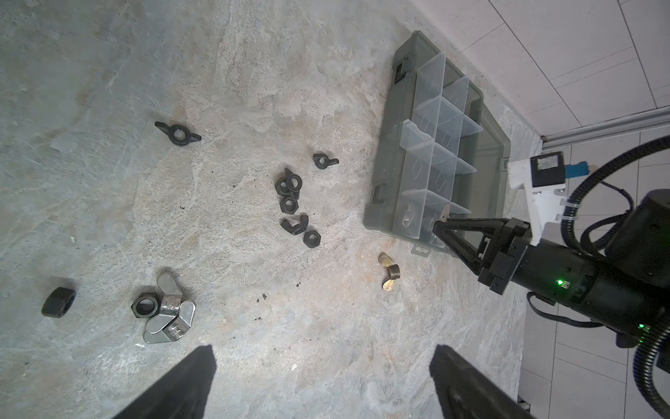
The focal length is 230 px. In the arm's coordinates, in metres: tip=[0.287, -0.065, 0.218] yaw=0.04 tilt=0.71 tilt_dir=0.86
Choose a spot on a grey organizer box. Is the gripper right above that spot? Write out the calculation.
Grey organizer box: pixel (429, 121)
Spot straight below the gripper: (232, 273)
Gap right in the picture ≈ 0.288 m
Gap up in the picture ≈ 0.208 m
Picture right, in the arm's axes = (cos(yaw), sin(yaw)) = (cos(0.04), sin(0.04)) = (0.999, 0.040)
Picture up, in the arm's axes = (-sin(yaw), cos(yaw)) = (-0.040, 0.999)
Move = gap right × picture right + gap up × picture up = 0.288 × (0.999, 0.040) + 0.208 × (-0.040, 0.999) = (0.279, 0.219) m
Target = tip + move = (0.287, -0.065) + (0.279, 0.219) = (0.566, 0.154) m
Distance to move = √(0.279² + 0.219²) = 0.355 m
Lined up (within 0.02 m)? 0.355 ≥ 0.02, so no
